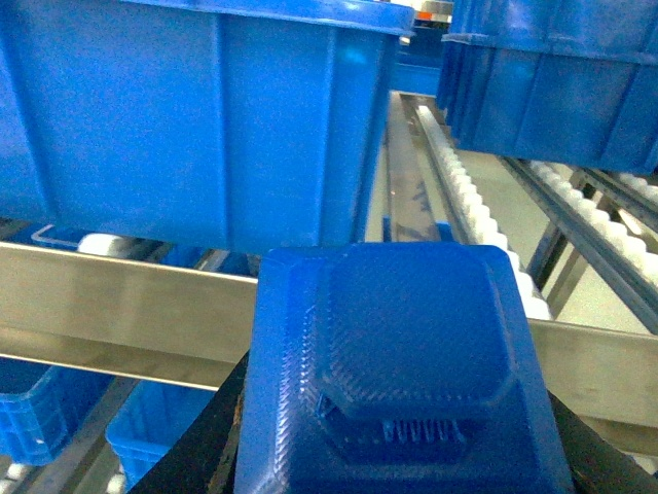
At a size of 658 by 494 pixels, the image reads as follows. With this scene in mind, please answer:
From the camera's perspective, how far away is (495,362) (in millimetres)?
63

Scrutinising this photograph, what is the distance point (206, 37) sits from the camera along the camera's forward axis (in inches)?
8.84

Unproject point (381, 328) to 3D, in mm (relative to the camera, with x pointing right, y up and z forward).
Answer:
(7, -11, 64)

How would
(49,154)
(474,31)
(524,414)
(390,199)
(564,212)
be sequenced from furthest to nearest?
(474,31), (564,212), (390,199), (49,154), (524,414)

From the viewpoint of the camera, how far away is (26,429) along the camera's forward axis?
2.121ft

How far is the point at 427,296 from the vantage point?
67 mm

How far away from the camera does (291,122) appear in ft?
0.806

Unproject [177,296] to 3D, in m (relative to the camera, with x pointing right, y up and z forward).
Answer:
(-0.095, -0.024, 0.246)

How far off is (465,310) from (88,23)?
266mm

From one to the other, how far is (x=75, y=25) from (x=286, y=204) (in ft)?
0.503

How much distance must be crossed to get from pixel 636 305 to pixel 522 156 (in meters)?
0.378

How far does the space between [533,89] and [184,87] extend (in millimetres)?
554

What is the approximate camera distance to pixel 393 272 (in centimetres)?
6.9

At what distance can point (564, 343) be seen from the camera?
23.6cm

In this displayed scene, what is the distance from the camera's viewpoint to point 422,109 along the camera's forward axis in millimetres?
864

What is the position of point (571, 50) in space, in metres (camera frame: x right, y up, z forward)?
(0.325, 0.289, 0.578)

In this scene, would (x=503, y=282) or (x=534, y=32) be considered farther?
(x=534, y=32)

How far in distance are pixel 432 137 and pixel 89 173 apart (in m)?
0.584

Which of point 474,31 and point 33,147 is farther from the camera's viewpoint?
point 474,31

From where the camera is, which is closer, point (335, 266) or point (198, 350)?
point (335, 266)

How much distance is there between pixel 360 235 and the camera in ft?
0.944

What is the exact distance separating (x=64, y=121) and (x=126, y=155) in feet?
0.138

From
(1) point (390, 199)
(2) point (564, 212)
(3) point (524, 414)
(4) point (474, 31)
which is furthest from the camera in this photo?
(4) point (474, 31)
